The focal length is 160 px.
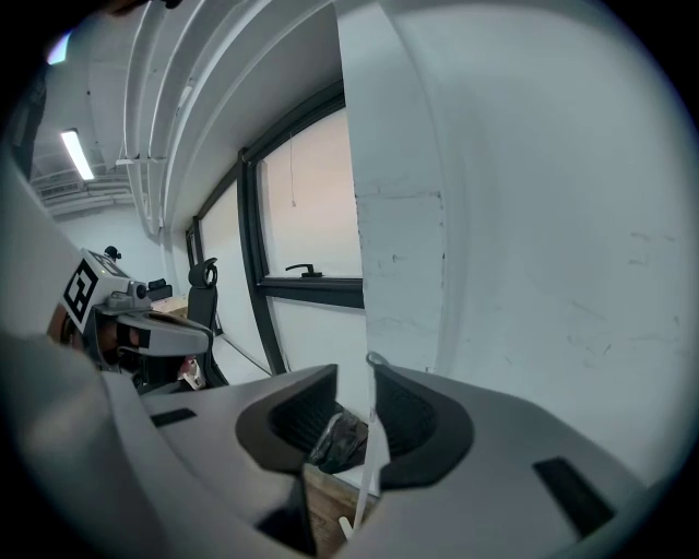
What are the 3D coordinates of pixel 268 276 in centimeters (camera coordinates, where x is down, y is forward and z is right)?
(-4.1, 94.2, -51.3)

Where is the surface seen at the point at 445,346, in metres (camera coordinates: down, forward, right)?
(0.091, 0.212, 0.134)

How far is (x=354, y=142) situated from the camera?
18.3 cm

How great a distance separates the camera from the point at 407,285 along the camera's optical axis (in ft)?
0.641

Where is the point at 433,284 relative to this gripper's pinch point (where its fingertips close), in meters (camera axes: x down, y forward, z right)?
(-0.052, 0.073, 0.100)

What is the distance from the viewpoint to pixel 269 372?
49.88 inches

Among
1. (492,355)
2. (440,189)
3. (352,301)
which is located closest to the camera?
(440,189)

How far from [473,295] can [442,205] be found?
125mm

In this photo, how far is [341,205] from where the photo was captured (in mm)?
610

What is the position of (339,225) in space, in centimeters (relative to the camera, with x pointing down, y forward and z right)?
(-23.1, 63.6, -5.2)

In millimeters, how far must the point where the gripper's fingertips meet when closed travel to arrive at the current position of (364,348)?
629

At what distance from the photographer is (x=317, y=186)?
2.110ft

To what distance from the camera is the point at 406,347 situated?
0.698 ft

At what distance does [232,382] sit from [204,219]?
191.4cm

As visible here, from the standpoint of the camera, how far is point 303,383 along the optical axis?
0.245ft

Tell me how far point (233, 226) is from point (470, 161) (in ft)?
4.860

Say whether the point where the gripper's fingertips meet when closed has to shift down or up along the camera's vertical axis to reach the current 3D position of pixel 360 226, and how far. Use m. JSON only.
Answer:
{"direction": "up", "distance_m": 0.127}

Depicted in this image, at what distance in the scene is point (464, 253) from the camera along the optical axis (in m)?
0.190

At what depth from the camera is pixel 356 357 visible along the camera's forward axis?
2.370 feet

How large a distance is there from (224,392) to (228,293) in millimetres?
1827

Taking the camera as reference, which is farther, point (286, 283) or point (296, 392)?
point (286, 283)

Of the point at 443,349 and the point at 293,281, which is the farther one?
the point at 293,281

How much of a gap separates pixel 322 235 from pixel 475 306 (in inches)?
24.54

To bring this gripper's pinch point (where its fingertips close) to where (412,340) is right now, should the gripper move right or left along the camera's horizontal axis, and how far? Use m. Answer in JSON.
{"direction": "right", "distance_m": 0.087}

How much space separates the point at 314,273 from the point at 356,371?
0.513 m

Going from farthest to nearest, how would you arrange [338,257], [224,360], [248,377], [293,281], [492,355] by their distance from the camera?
[224,360], [248,377], [293,281], [338,257], [492,355]

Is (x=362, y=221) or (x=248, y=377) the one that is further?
(x=248, y=377)
